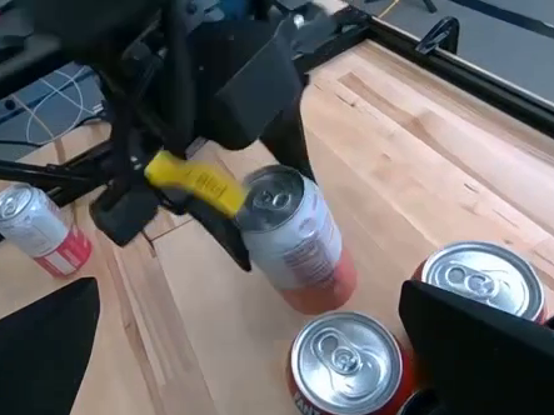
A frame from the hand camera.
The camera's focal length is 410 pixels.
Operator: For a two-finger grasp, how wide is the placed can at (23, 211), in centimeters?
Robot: 6.2 cm
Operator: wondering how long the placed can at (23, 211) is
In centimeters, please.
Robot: 12.8 cm
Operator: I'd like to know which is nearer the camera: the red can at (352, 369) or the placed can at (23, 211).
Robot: the red can
